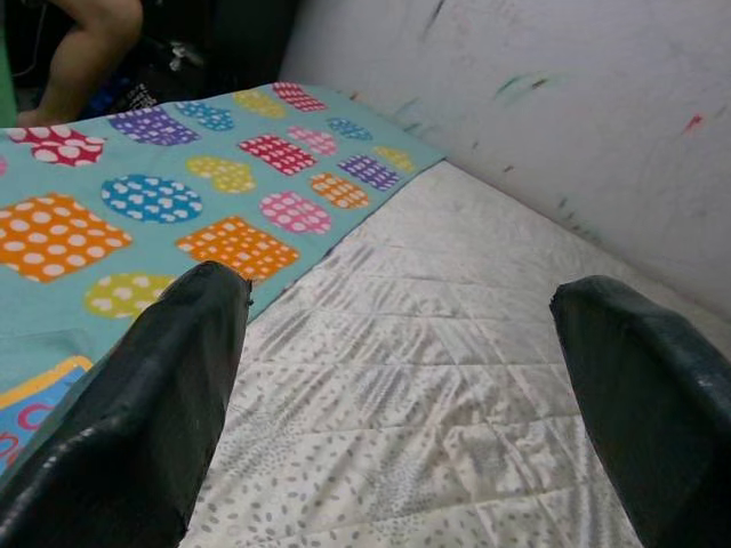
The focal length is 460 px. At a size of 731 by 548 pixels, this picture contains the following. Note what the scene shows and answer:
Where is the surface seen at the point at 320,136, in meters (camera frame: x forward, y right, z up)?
(1.118, -0.109, 0.319)

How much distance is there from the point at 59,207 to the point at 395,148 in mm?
853

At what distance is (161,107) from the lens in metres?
0.920

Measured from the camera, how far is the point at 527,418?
0.628m

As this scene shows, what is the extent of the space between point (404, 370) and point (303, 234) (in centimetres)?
29.4

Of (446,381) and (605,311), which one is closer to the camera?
(605,311)

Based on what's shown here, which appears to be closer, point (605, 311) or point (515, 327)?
point (605, 311)

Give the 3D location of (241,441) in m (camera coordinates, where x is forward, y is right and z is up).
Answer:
(0.443, -0.118, -0.163)

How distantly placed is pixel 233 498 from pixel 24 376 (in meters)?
0.208

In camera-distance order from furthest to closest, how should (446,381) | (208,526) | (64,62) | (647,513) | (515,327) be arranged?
(64,62)
(515,327)
(446,381)
(208,526)
(647,513)

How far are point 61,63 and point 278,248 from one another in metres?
0.747

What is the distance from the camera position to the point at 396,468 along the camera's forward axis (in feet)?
1.590

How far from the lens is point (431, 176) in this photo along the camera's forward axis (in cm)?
123.0

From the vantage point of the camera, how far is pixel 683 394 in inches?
2.47

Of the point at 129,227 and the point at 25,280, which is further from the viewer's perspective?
the point at 129,227

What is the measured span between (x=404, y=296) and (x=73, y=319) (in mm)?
449

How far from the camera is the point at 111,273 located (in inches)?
21.49

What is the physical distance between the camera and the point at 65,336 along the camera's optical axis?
0.452 metres

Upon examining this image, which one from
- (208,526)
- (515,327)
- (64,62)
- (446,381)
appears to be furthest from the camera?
(64,62)

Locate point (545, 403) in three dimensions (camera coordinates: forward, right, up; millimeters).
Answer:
(669, 257, -192)

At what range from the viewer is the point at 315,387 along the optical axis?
527mm

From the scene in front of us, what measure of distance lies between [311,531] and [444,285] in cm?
49.7

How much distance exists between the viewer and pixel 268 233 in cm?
73.7
